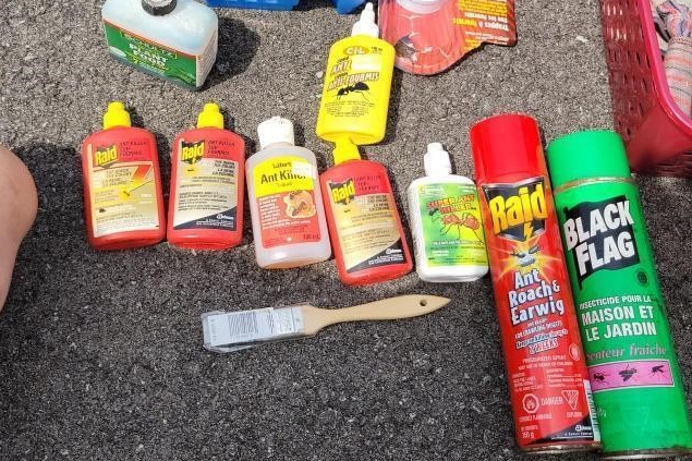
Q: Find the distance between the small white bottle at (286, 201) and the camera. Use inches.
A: 36.9 inches.
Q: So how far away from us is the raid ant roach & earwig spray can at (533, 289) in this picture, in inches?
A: 35.8 inches.
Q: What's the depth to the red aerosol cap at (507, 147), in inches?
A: 36.9 inches.
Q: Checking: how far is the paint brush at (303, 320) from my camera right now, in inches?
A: 37.1 inches.
